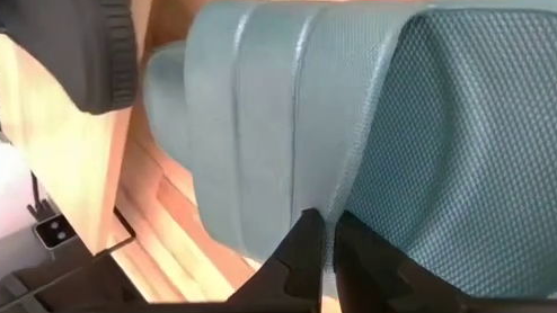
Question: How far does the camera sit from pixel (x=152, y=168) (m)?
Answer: 0.337

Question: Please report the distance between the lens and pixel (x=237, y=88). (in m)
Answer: 0.130

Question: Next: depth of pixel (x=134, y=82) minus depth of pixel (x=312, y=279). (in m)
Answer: 0.128

